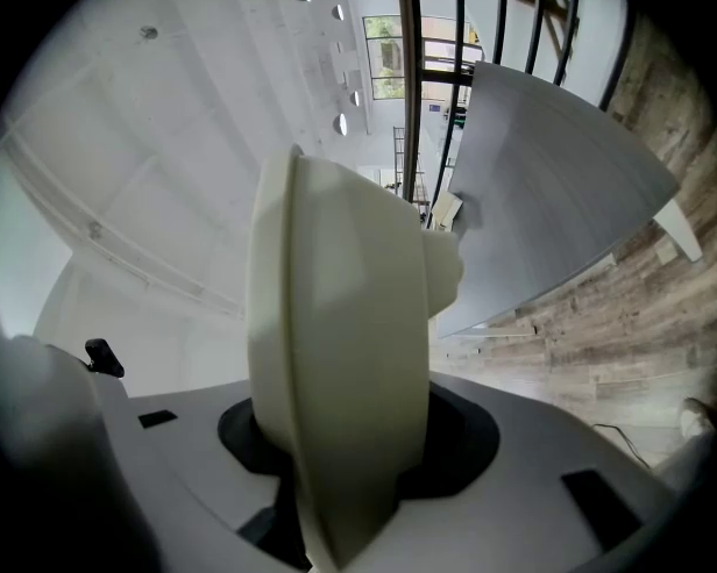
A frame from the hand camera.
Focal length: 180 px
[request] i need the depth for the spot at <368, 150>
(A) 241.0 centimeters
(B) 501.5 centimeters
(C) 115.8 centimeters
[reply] (B) 501.5 centimeters
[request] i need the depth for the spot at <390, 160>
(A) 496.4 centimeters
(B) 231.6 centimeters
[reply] (A) 496.4 centimeters
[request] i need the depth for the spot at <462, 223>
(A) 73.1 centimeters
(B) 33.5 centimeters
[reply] (A) 73.1 centimeters
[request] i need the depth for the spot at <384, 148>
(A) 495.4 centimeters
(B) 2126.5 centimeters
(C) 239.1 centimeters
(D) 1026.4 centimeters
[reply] (A) 495.4 centimeters
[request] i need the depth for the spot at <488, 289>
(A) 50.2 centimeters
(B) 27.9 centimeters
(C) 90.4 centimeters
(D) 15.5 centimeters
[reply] (A) 50.2 centimeters
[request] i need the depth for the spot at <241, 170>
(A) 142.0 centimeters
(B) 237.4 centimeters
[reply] (B) 237.4 centimeters
